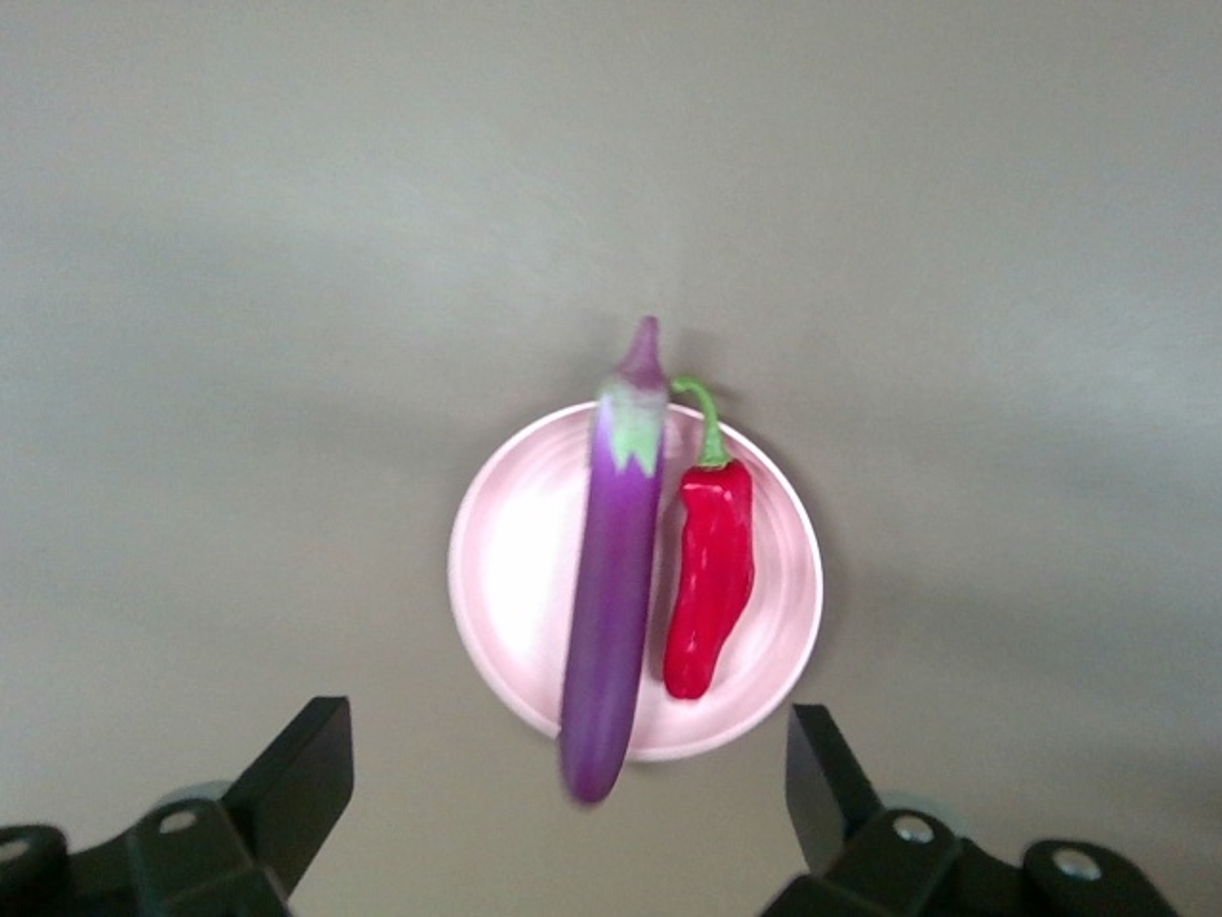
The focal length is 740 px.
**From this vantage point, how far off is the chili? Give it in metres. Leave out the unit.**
0.368

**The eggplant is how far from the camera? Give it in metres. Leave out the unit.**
0.361

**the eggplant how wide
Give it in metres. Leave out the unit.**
0.035

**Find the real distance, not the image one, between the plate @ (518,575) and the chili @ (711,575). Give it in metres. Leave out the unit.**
0.115

